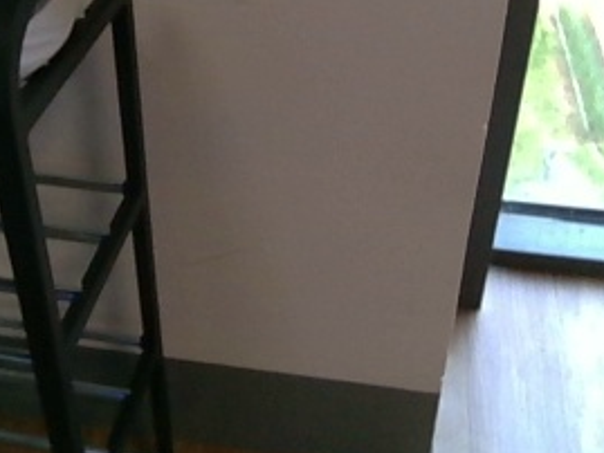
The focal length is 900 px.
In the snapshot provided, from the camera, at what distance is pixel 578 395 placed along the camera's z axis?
3.254ft

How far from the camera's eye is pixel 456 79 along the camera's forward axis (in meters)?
0.66

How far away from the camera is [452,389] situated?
0.99 m

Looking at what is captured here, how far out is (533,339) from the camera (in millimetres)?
1055

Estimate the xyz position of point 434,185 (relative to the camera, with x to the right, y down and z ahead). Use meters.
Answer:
(0.108, -0.036, 0.753)

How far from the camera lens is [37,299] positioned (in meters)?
0.43

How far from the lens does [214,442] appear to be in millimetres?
921

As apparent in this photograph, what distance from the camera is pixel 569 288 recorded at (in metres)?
1.13

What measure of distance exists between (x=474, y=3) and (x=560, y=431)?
0.51 m

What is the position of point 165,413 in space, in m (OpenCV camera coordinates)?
(-0.130, 0.176, 0.853)

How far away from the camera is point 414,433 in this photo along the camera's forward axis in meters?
0.90

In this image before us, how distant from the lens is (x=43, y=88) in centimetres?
41.1

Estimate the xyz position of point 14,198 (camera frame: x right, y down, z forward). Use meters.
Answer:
(-0.126, -0.012, 0.383)
